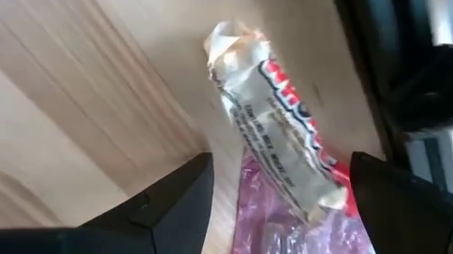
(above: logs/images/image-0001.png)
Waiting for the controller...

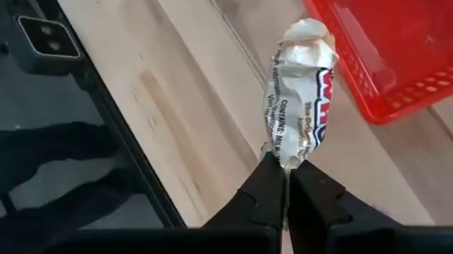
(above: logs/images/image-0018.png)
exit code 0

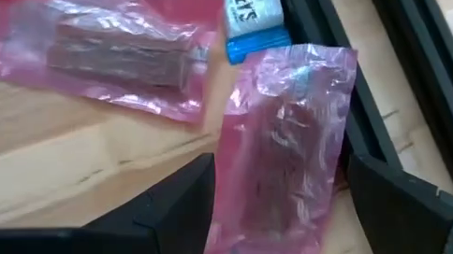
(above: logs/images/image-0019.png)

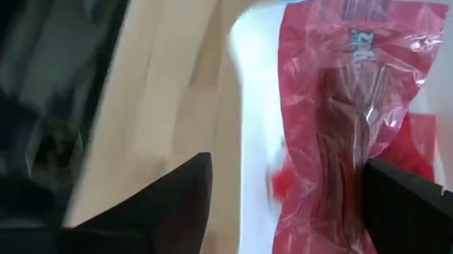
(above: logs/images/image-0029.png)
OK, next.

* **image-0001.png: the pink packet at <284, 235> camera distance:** 129 millimetres
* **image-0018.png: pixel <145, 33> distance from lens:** 285 millimetres
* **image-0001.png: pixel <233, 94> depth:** 90 millimetres
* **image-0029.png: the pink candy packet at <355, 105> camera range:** 97 millimetres
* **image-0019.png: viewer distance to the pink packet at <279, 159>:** 134 millimetres
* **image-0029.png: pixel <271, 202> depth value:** 225 millimetres
